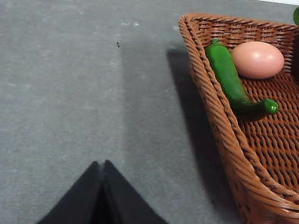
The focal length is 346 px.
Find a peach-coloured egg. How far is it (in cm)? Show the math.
Pixel: (258, 59)
Endpoints: (258, 41), (258, 79)
Size in pixels = 79 − 41 = 38 px
True size ≈ 4.3 cm
Depth = focal length × true size ÷ size in pixels = 346 × 4.3 ÷ 38 = 39.2 cm
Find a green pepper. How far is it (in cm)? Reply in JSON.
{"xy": [232, 80], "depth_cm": 35.0}
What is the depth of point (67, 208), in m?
0.088
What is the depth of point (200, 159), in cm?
30.4
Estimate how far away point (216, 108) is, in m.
0.265
